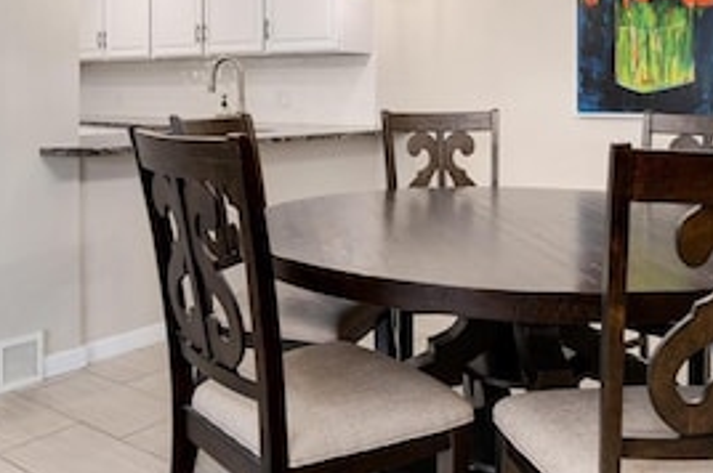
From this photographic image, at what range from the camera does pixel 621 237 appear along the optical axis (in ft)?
3.99

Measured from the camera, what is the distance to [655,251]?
1.79 m

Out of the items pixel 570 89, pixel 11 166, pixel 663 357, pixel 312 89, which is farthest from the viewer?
pixel 312 89

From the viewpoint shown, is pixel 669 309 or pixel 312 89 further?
pixel 312 89

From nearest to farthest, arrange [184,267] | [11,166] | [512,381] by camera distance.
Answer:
[184,267] < [512,381] < [11,166]

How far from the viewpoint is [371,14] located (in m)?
4.66

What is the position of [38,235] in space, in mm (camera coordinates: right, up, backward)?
(-1198, 15, -3126)

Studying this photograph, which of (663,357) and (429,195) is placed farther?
(429,195)

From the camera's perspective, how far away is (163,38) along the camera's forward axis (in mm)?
5038

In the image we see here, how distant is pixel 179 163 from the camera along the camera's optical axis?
1540 millimetres

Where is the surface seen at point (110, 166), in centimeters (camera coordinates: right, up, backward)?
(-100, 29, -334)

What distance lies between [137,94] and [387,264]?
4.59m

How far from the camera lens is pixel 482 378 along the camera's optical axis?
2.33 m

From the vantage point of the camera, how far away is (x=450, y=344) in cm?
231

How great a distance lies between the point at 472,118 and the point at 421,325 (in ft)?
3.84

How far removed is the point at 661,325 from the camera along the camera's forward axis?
152 cm

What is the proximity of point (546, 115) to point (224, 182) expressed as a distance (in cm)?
303

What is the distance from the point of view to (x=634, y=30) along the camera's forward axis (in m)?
3.83

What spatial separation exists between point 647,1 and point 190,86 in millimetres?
2959

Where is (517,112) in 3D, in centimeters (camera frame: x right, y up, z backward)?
(83, 65, -429)

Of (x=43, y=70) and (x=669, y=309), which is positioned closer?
(x=669, y=309)

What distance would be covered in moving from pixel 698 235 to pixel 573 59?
10.00 ft

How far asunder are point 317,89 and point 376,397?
3519 mm
